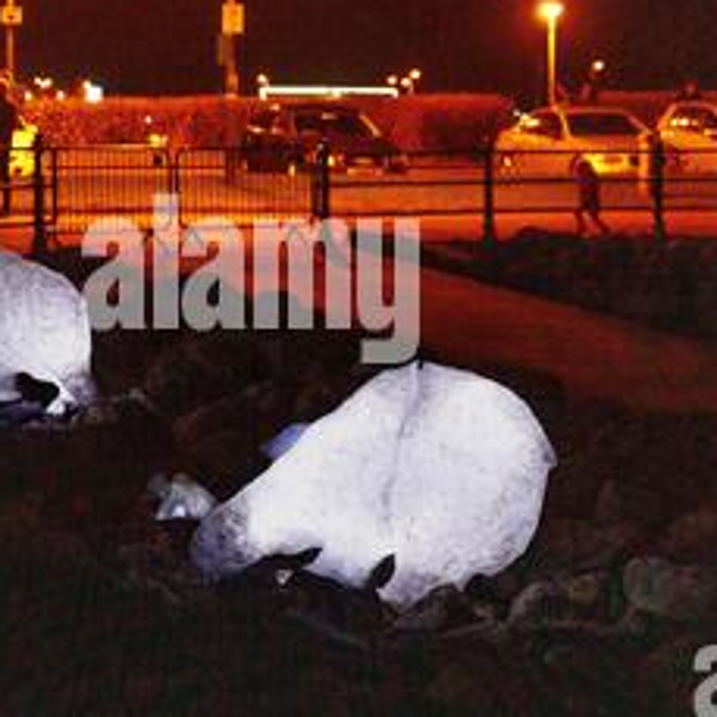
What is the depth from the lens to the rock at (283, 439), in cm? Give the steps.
Opposite edges: (266, 458), (307, 422)
Physical span across the line of sight ≈ 31.7 cm
Span in the image = sqrt((307 - 266)^2 + (458 - 422)^2) = 55 px
Focal length ≈ 2620 px
Distance = focal length * physical span / span in the image = 2620 * 31.7 / 55 = 1510.1 cm
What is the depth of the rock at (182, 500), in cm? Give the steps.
Opposite edges: (152, 496), (215, 496)
Physical span across the line of sight ≈ 34.9 cm
Span in the image = 215 - 152 = 63 px
Distance = focal length * physical span / span in the image = 2620 * 34.9 / 63 = 1451.4 cm
